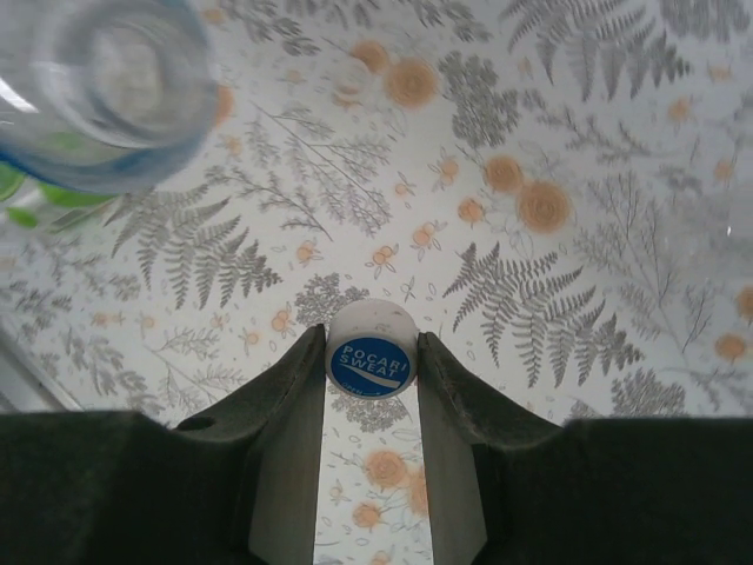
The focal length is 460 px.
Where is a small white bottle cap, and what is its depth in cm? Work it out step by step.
Location: (372, 340)
Edge pixels: (369, 398), (373, 299)
Apparent span = sqrt((373 - 369)^2 + (398 - 299)^2) = 99 px
Physical span: about 3.1 cm
Depth = focal length * physical span / apparent span = 460 * 3.1 / 99 = 14.4 cm
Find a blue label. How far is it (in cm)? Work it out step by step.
Location: (370, 365)
Edge pixels: (331, 367), (410, 367)
Apparent span = 410 - 331 = 79 px
Physical span: about 2.4 cm
Depth = focal length * physical span / apparent span = 460 * 2.4 / 79 = 14.0 cm
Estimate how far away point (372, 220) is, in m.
0.372
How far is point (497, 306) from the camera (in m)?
0.361
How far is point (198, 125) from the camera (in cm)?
12.7
